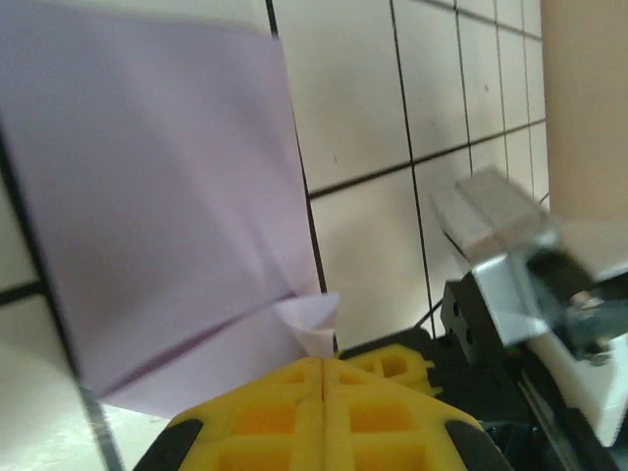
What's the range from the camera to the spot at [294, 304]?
164 millimeters

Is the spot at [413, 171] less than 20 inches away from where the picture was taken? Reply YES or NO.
YES

